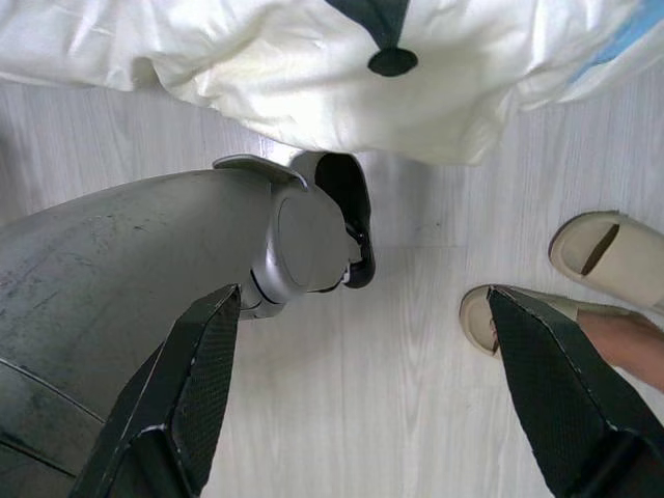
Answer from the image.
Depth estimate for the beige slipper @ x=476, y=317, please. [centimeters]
around 60.7 cm

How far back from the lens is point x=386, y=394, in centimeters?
around 67.2 cm

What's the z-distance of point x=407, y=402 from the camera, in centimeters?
around 67.5 cm

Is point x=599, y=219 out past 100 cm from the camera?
no

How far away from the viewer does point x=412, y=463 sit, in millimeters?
around 695 mm

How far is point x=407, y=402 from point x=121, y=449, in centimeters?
around 66.9 cm

